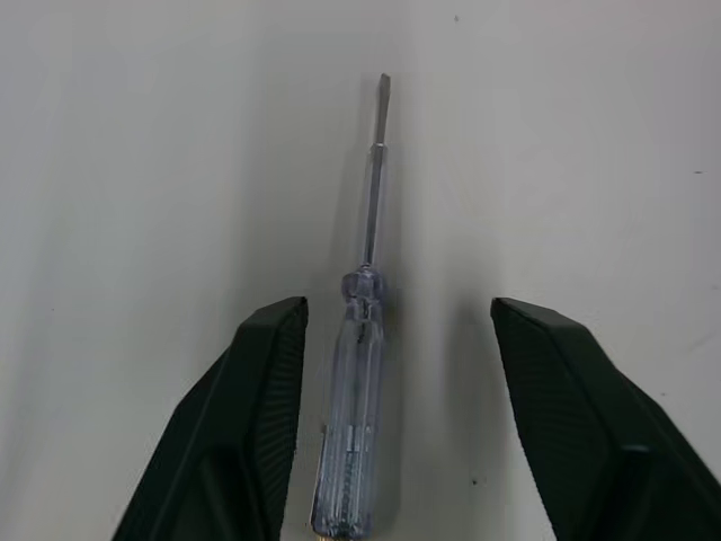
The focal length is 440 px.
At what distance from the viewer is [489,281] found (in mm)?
109

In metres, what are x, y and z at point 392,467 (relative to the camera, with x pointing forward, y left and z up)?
(0.098, -0.006, -0.043)

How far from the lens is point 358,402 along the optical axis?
0.308 ft

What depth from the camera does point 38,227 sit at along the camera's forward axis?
115 mm

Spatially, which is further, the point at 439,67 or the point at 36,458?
the point at 439,67

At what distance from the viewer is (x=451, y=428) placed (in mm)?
100

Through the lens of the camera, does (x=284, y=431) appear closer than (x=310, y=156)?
Yes

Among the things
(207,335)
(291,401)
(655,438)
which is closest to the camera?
(655,438)

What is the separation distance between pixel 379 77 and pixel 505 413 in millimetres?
94

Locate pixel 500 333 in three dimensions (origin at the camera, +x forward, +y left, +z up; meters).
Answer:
(0.099, -0.030, -0.013)

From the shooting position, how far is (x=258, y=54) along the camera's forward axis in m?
0.127

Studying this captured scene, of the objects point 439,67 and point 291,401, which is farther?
point 439,67

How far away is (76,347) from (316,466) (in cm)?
6.5

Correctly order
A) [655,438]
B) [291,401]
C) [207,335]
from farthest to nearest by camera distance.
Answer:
1. [207,335]
2. [291,401]
3. [655,438]

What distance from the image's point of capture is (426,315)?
0.351 ft

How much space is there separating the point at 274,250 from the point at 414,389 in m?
0.048

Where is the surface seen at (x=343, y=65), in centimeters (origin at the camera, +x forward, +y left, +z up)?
(12.5, 0.7, 5.9)

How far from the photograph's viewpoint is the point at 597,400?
63mm

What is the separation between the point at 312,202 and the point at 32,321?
0.076 m

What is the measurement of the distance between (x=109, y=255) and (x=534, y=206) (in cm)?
10.9

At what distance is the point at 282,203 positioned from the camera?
116mm

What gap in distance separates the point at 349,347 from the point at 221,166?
61 millimetres

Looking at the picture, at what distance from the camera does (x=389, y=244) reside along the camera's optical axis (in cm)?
11.2
